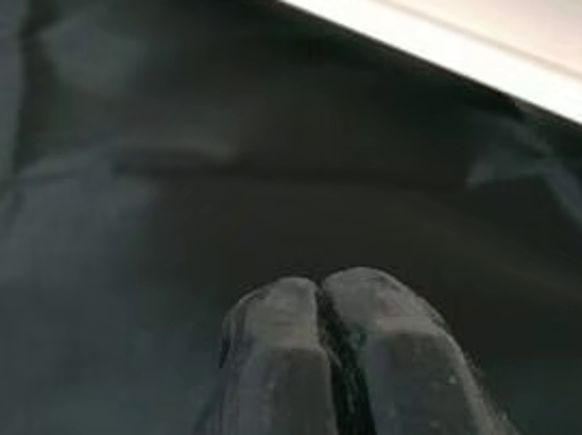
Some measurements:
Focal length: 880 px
Of the spot at (145, 352) and the spot at (307, 82), the camera is closer to the spot at (145, 352).
The segment joining the spot at (404, 201) and the spot at (227, 143) has a length of 0.065 m.
From where the picture was taken, the spot at (16, 93) is about 0.316 m away.
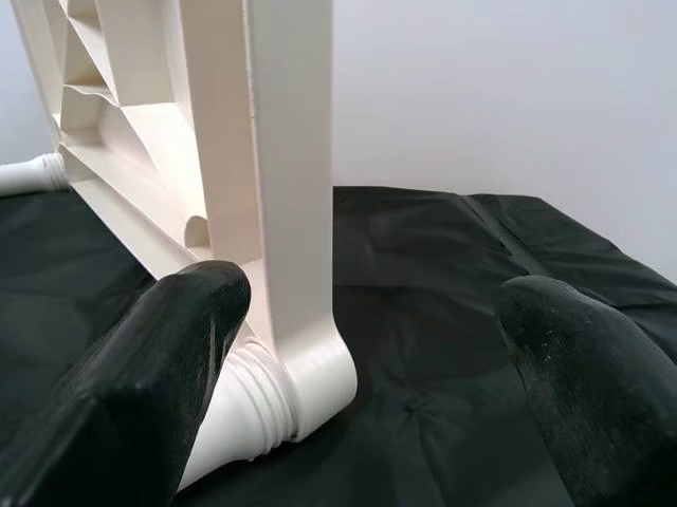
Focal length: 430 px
Of the spot at (117, 330) and the spot at (591, 273), the camera is closer to the spot at (117, 330).
The segment joining the spot at (592, 311) and the spot at (318, 268) has a length of 0.129 m.
From where the picture was taken, the spot at (592, 311) is about 0.075 m away.
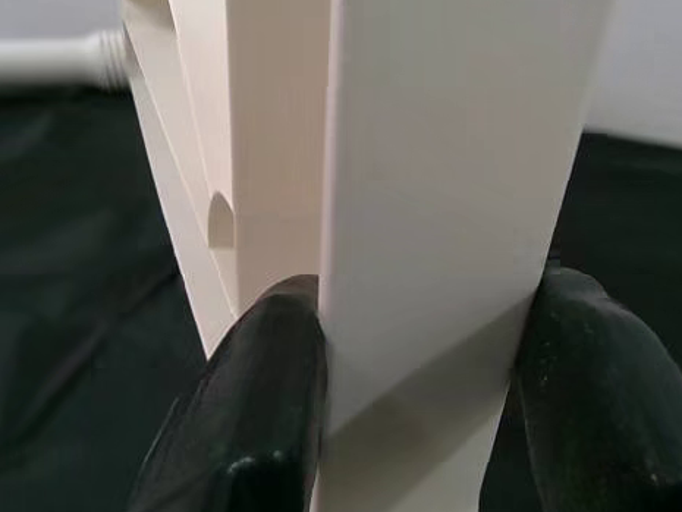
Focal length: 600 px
The segment joining the spot at (587, 366) and the spot at (533, 153) has a length of 0.026 m.
From where the picture was taken, the spot at (346, 207) is about 0.069 m away.
